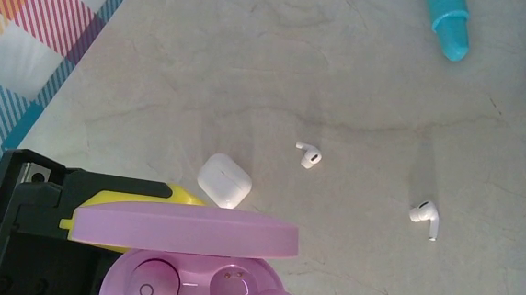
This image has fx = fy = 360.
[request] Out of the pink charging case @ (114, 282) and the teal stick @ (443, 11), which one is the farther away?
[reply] The teal stick.
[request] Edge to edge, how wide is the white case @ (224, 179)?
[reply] Approximately 5.6 centimeters.
